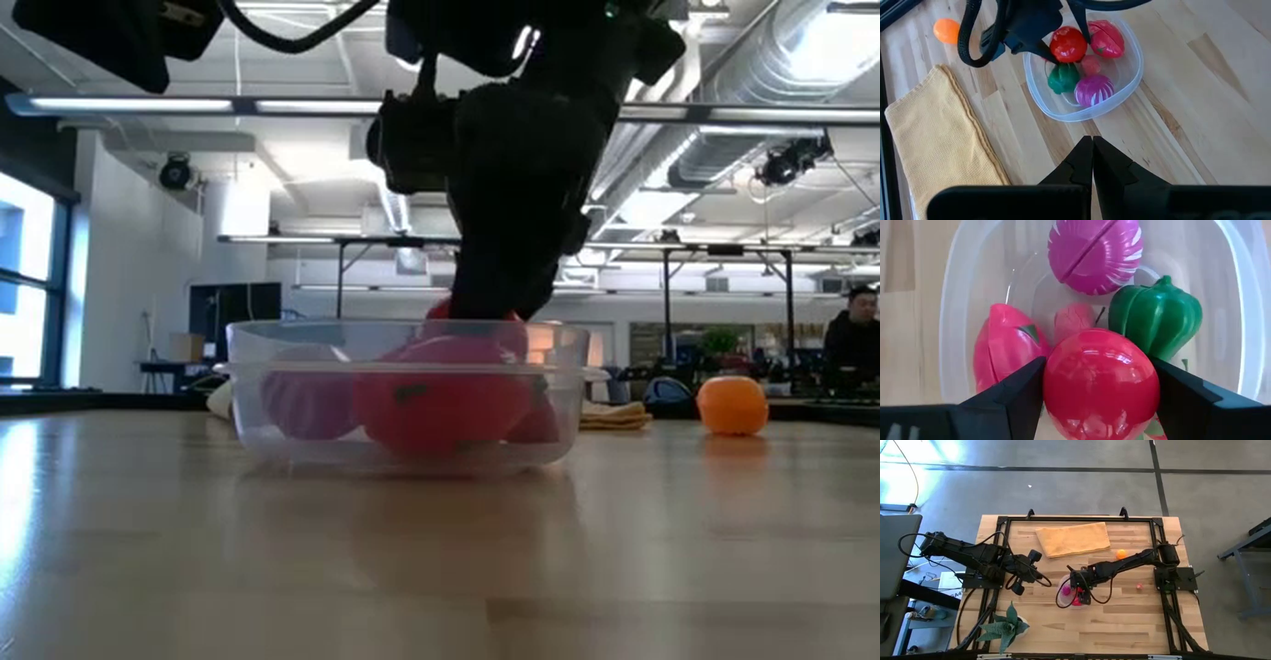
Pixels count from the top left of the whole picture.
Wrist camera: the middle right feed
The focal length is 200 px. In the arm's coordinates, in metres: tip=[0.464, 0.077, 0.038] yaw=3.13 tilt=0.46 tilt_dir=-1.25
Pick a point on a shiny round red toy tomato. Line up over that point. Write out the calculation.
Shiny round red toy tomato: at (1100, 381)
Going straight down, the gripper lands at: (1096, 365)
Error right in the picture ≈ 0.004 m
Error up in the picture ≈ -0.003 m
Picture right, in the arm's axes = (cos(yaw), sin(yaw)) = (cos(3.13), sin(3.13)) = (-1.000, 0.012)
Picture up, in the arm's axes = (-sin(yaw), cos(yaw)) = (-0.012, -1.000)
Move = error right × picture right + error up × picture up = 0.004 × (-1.000, 0.012) + (-0.003) × (-0.012, -1.000) = (-0.004, 0.003) m
Goal = tip + move = (0.464, 0.077) + (-0.004, 0.003) = (0.460, 0.080) m
Distance to move = √((-0.004)² + 0.003²) = 0.005 m
Already lined up (within 0.02 m)? 0.005 < 0.02, so yes
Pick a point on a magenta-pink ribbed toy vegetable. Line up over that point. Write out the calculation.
Magenta-pink ribbed toy vegetable: at (1094, 253)
Going straight down, the gripper lands at: (1096, 365)
Error right in the picture ≈ 0.000 m
Error up in the picture ≈ 0.055 m
Picture right, in the arm's axes = (cos(yaw), sin(yaw)) = (cos(3.13), sin(3.13)) = (-1.000, 0.012)
Picture up, in the arm's axes = (-sin(yaw), cos(yaw)) = (-0.012, -1.000)
Move = error right × picture right + error up × picture up = 0.000 × (-1.000, 0.012) + 0.055 × (-0.012, -1.000) = (-0.001, -0.055) m
Goal = tip + move = (0.464, 0.077) + (-0.001, -0.055) = (0.463, 0.022) m
Distance to move = √((-0.001)² + (-0.055)²) = 0.055 m
Already lined up (within 0.02 m)? 0.055 ≥ 0.02, so no
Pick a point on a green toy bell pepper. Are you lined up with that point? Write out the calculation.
Green toy bell pepper: at (1158, 318)
Going straight down, the gripper lands at: (1096, 365)
Error right in the picture ≈ 0.031 m
Error up in the picture ≈ 0.023 m
Picture right, in the arm's axes = (cos(yaw), sin(yaw)) = (cos(3.13), sin(3.13)) = (-1.000, 0.012)
Picture up, in the arm's axes = (-sin(yaw), cos(yaw)) = (-0.012, -1.000)
Move = error right × picture right + error up × picture up = 0.031 × (-1.000, 0.012) + 0.023 × (-0.012, -1.000) = (-0.031, -0.023) m
Goal = tip + move = (0.464, 0.077) + (-0.031, -0.023) = (0.433, 0.054) m
Distance to move = √((-0.031)² + (-0.023)²) = 0.039 m
Lined up (within 0.02 m)? 0.039 ≥ 0.02, so no
